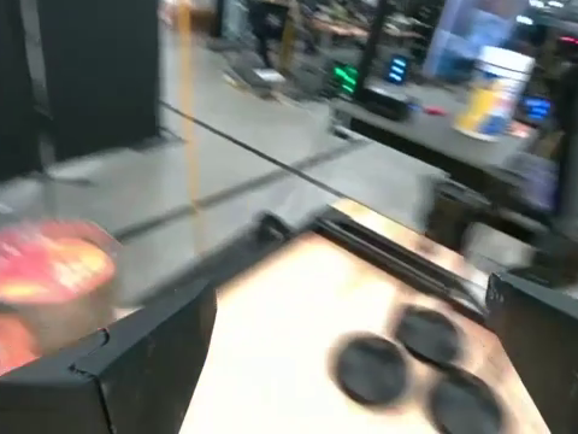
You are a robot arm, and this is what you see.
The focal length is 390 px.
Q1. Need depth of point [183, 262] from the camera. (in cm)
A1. about 189.1 centimetres

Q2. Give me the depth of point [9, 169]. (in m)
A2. about 2.026 metres

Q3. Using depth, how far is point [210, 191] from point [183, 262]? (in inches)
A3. about 28.0 inches

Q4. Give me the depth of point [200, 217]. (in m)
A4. about 2.232 metres

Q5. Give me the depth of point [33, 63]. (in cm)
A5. about 189.6 centimetres

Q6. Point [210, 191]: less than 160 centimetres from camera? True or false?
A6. false

